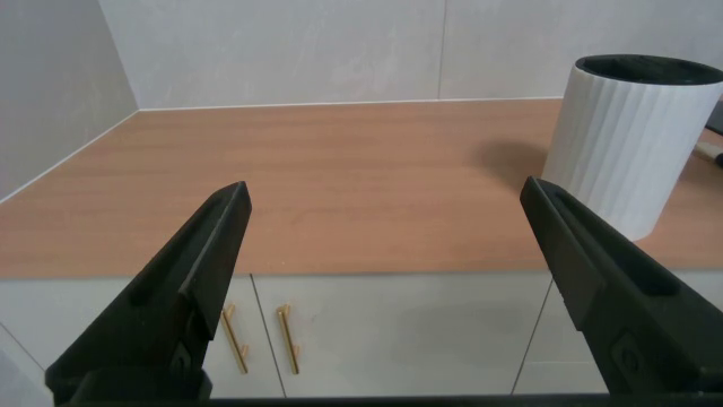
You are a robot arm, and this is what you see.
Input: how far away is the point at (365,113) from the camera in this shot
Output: About 870 mm.
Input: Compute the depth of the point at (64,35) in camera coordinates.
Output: About 716 mm.
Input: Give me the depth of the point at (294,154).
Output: About 693 mm.
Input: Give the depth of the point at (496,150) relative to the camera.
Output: About 687 mm.
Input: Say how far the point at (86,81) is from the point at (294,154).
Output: About 492 mm.
